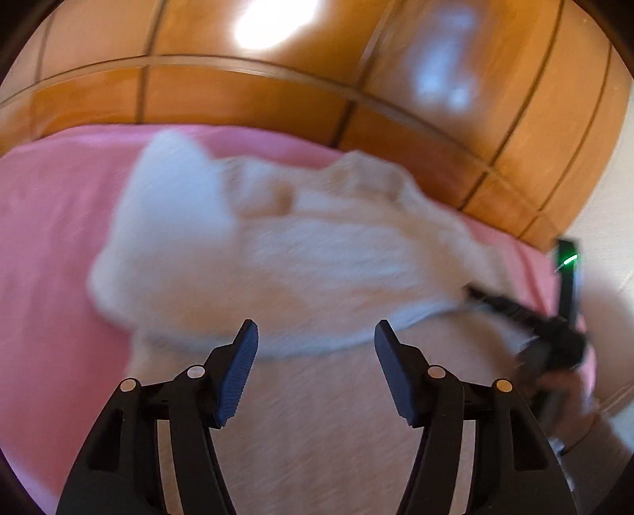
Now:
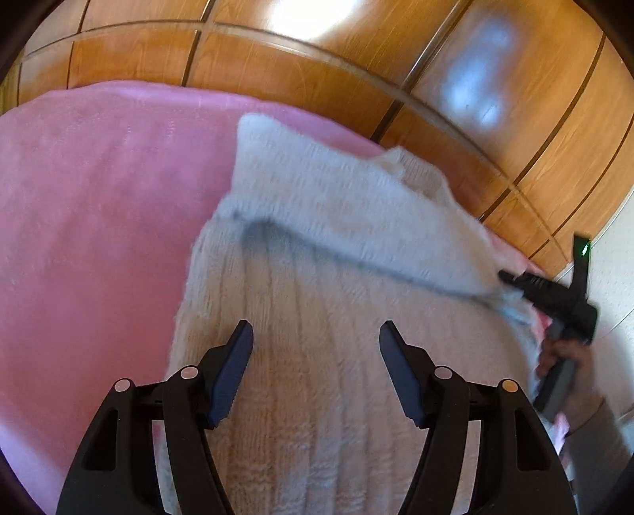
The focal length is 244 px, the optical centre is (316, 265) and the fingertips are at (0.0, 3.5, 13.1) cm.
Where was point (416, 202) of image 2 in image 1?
[375, 210]
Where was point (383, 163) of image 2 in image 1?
[335, 172]
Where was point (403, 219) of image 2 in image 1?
[359, 234]
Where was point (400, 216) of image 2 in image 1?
[356, 231]
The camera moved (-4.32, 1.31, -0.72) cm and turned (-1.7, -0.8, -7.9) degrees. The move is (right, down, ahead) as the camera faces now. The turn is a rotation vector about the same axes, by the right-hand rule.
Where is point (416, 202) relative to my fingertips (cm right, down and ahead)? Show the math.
Same point in image 1: (375, 210)
Lens distortion: too large to triangulate
Depth: about 24.0 cm
Right of the camera: about 10.7 cm
Down from the camera: about -6.7 cm
From the fingertips = (right, down, depth) - fingertips = (10.7, -6.7, 24.0) - (0.0, 3.5, 13.1) = (10.7, -10.2, 10.9) cm
Between the fingers? no
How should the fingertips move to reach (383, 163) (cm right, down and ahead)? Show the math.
Same point in image 1: (335, 172)
Lens distortion: too large to triangulate
Depth: about 30.1 cm
Right of the camera: about 9.0 cm
Down from the camera: about -13.7 cm
From the fingertips = (right, down, depth) - fingertips = (9.0, -13.7, 30.1) - (0.0, 3.5, 13.1) = (9.0, -17.2, 17.0) cm
Between the fingers? no
